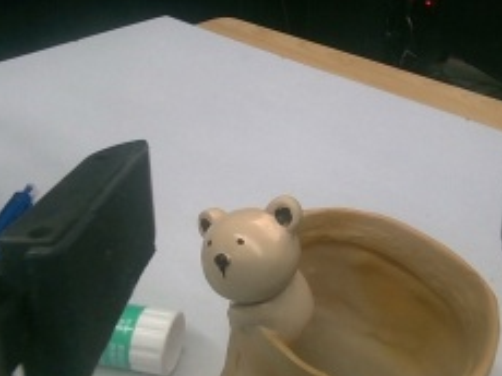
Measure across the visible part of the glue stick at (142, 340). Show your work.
Physical size ≈ 2.4 cm
Endpoints: (138, 369), (148, 307)
Apparent size = sqrt((148 - 138)^2 + (369 - 307)^2) = 63 px
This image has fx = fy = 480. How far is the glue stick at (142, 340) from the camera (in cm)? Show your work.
Depth = focal length * physical size / apparent size = 480 * 2.4 / 63 = 18.3 cm
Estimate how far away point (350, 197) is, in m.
0.299
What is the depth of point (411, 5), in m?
1.892
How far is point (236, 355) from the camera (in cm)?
14.6
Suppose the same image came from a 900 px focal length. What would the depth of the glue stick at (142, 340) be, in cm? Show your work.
Depth = focal length * physical size / apparent size = 900 * 2.4 / 63 = 34.3 cm
